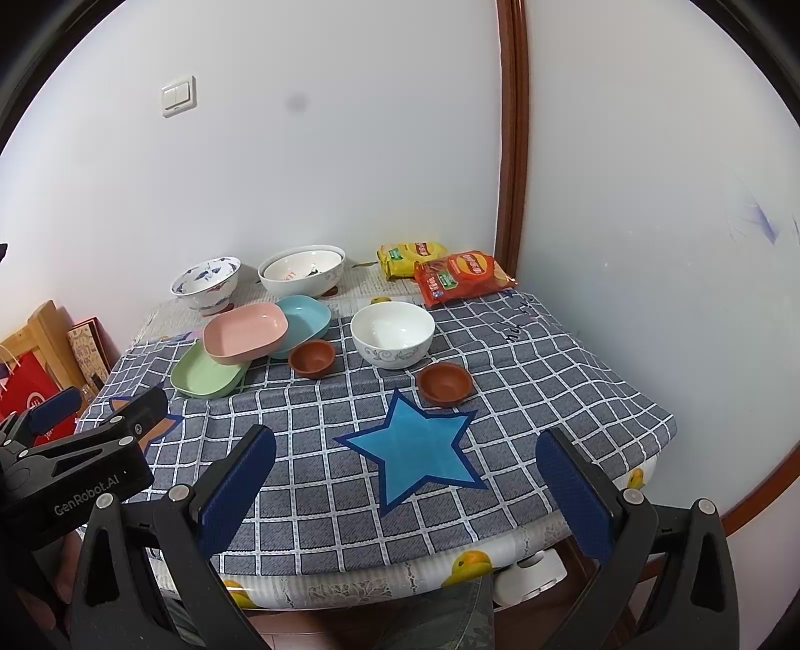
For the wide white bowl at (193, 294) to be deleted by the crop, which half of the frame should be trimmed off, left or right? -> left
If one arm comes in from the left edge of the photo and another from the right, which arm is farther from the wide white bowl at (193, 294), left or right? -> right
